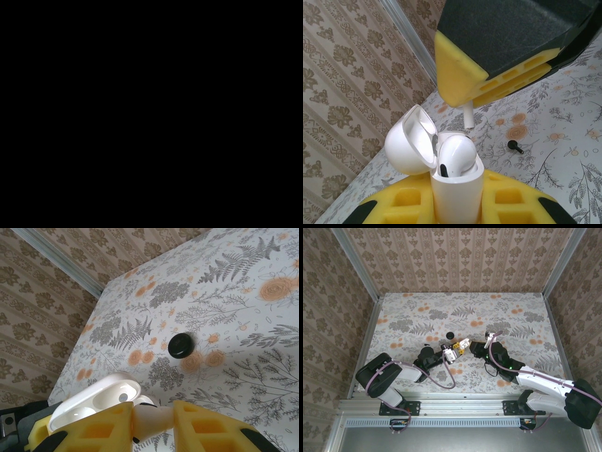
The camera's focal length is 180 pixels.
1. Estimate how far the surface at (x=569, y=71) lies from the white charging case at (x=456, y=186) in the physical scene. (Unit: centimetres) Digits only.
43.4
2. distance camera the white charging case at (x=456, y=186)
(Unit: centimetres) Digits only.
6.2
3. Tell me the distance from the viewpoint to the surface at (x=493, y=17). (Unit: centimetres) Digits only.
7.4
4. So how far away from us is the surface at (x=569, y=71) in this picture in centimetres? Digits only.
39.6
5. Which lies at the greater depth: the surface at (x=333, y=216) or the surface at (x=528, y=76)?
surface at (x=333, y=216)
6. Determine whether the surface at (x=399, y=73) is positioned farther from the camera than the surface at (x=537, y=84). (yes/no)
Yes.
